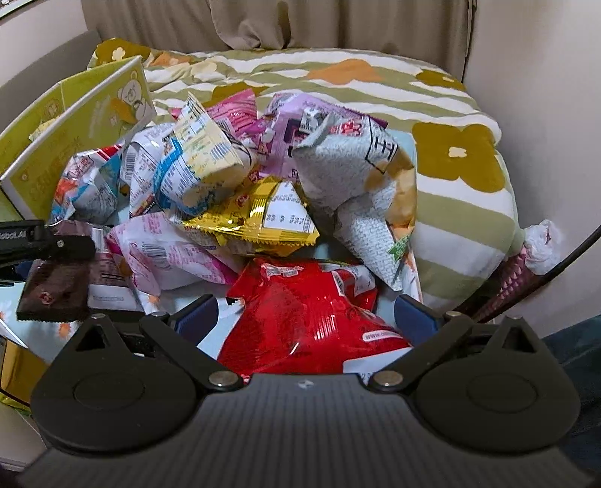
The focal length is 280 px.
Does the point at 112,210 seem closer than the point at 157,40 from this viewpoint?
Yes

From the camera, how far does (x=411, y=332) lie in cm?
10.8

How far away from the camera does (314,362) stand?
97mm

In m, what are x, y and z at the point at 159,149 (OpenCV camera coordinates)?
(-0.125, -0.073, 0.209)

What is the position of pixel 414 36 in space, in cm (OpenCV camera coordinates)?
(50.7, -92.6, 98.9)

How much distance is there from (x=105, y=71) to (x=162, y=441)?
539mm

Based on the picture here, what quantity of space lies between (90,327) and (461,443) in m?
0.104

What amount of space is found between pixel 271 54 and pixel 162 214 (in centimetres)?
106.6

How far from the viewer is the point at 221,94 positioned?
81.1 centimetres

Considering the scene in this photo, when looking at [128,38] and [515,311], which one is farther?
[128,38]

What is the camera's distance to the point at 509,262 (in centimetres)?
59.1

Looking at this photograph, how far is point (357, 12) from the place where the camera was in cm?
98.4

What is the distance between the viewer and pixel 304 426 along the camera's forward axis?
0.043 m

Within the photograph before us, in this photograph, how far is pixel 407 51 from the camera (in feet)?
3.470

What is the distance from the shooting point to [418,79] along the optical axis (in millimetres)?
826

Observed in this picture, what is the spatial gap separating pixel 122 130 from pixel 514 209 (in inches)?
29.48

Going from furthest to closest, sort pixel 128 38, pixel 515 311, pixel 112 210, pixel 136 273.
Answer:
pixel 128 38
pixel 515 311
pixel 112 210
pixel 136 273
